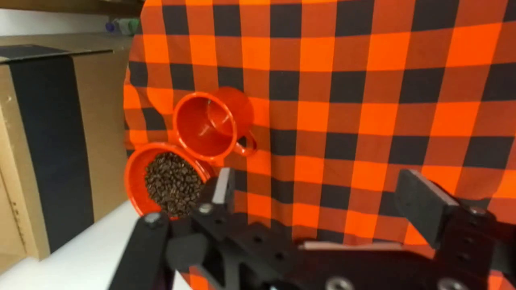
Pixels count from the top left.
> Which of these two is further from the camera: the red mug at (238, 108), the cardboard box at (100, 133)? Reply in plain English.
Ranking the red mug at (238, 108) and the cardboard box at (100, 133) by depth, the farther comes out as the cardboard box.
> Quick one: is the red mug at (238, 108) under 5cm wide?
No.
